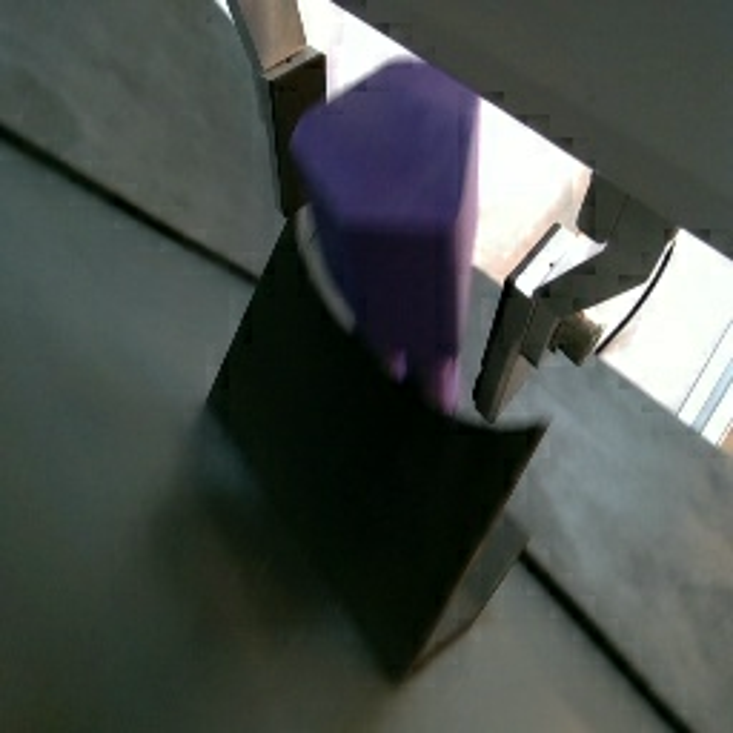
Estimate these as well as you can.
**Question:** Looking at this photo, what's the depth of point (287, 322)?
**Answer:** about 181 mm

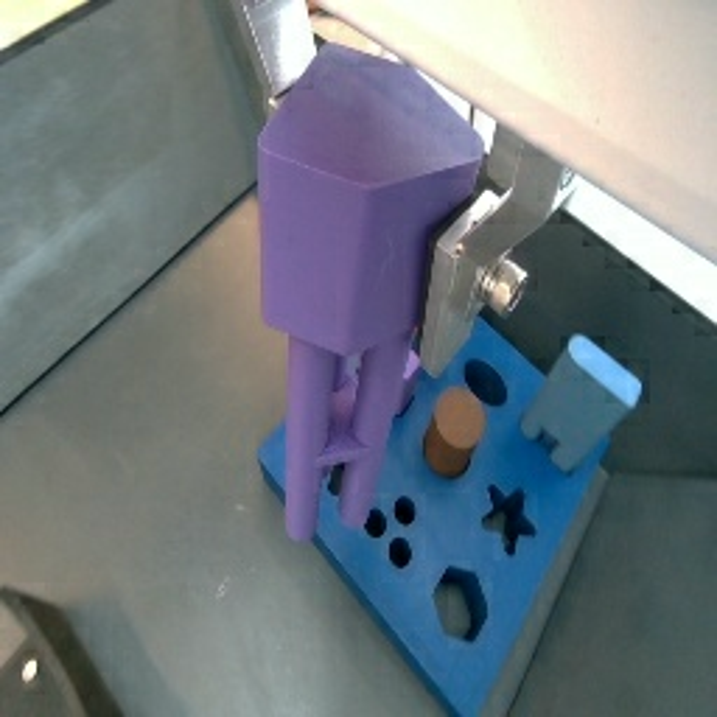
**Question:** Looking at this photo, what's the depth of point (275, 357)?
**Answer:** about 481 mm

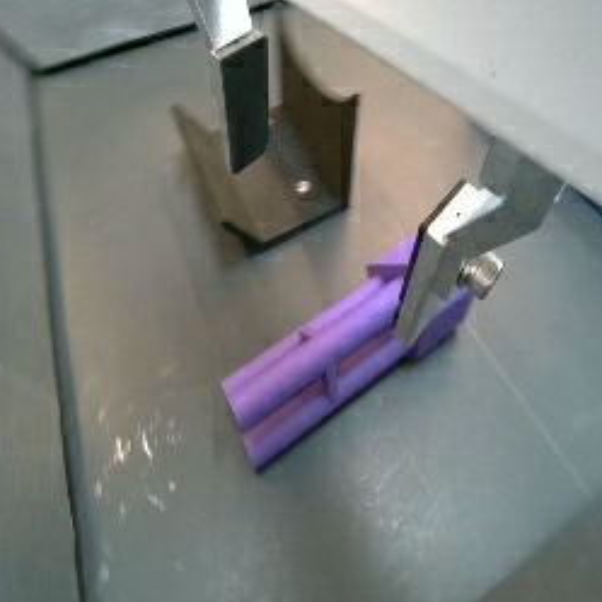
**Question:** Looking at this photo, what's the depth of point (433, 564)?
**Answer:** about 189 mm

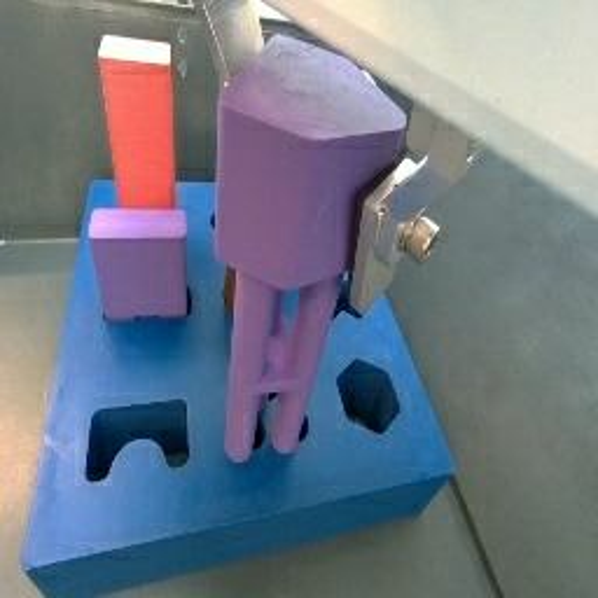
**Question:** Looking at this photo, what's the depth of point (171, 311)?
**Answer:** about 242 mm

